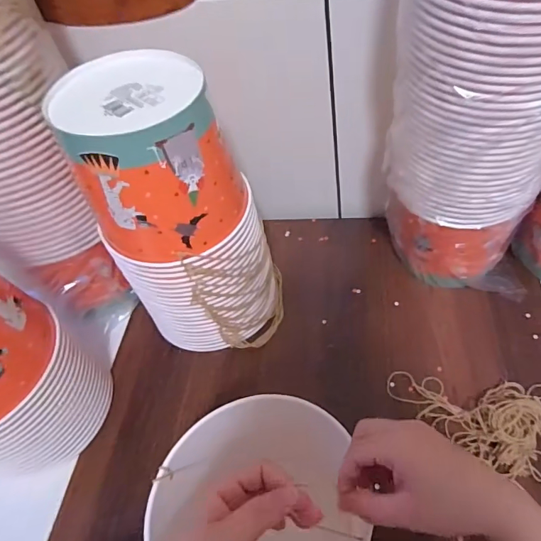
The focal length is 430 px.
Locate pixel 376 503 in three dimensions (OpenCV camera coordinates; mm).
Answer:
(73, 157, 281)

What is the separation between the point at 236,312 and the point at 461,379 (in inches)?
11.07

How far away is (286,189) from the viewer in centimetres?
67.5

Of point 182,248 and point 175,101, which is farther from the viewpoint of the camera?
point 182,248

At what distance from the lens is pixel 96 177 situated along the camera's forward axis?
1.241 feet

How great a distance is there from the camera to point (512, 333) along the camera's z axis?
1.682 feet

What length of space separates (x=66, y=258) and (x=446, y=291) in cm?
47.5

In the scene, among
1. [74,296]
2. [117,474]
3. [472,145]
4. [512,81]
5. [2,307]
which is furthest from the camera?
[74,296]

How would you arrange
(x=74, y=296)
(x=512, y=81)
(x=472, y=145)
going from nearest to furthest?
(x=512, y=81) < (x=472, y=145) < (x=74, y=296)

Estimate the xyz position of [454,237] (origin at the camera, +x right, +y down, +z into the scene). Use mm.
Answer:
(214, -38, 473)

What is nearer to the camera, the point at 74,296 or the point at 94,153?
the point at 94,153

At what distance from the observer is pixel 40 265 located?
516 mm

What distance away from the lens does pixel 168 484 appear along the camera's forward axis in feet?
1.172

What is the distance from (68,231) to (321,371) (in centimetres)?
32.9

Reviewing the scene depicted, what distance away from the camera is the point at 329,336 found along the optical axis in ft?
1.822

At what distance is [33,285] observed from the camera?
20.81 inches

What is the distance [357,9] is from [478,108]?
20.2 centimetres

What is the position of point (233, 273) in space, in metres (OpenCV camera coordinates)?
(-0.037, 0.004, 0.480)

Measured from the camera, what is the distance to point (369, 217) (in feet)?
2.231

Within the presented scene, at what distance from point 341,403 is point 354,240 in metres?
0.261

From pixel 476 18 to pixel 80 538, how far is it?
0.590 m

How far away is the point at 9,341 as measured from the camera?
1.348 ft
